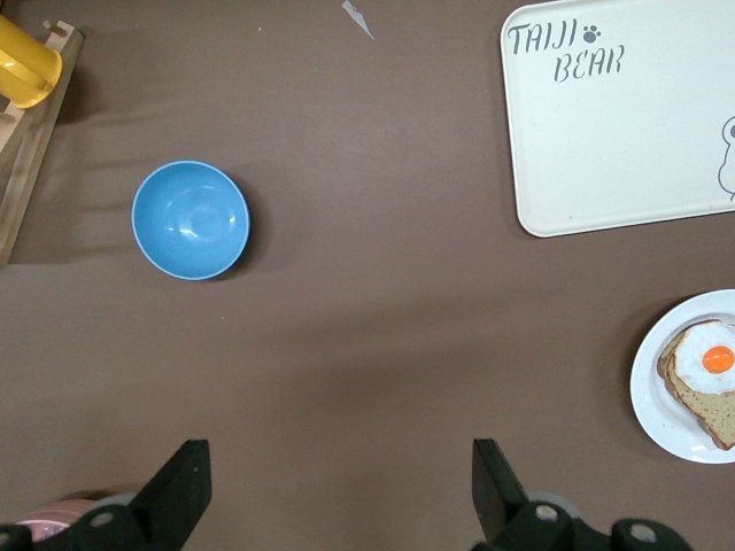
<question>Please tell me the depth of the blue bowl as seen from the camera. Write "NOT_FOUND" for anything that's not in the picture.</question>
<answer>approx. 55.1 centimetres</answer>
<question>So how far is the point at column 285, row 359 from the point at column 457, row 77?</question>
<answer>approx. 40.7 centimetres</answer>
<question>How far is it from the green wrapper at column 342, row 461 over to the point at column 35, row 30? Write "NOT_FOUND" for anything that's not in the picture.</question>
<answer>NOT_FOUND</answer>
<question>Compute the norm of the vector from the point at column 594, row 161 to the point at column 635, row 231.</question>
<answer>approx. 10.1 centimetres</answer>
